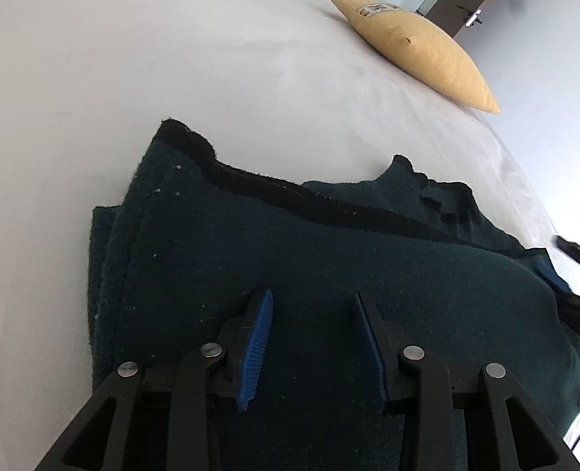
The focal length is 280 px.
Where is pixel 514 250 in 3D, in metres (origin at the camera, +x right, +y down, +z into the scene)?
(0.282, 0.022, 0.272)

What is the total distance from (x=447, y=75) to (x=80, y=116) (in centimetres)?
72.2

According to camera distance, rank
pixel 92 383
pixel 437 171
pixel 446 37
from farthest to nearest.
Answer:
pixel 446 37 > pixel 437 171 > pixel 92 383

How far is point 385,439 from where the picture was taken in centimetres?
9.5

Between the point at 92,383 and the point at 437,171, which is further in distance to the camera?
the point at 437,171

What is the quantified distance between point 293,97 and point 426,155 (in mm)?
187

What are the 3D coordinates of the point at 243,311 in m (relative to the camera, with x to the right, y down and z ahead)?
(-0.020, 0.033, 0.118)

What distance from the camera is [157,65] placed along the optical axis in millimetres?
190

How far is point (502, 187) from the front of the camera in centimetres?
45.0

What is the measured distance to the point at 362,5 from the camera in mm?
564

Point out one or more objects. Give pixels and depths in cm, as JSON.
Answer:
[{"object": "yellow cushion", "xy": [418, 50], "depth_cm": 47.2}, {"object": "white bed", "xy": [134, 92], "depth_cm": 16.4}, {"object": "dark green knitted sweater", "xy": [317, 252], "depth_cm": 14.7}]

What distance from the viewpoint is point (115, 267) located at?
99 millimetres

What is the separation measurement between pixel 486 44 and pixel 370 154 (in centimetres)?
237.8

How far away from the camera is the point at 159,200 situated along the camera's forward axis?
0.389ft

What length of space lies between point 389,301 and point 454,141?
424 millimetres

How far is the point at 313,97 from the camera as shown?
26.4 cm

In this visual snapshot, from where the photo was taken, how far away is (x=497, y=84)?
141.3cm

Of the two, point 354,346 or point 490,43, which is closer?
point 354,346
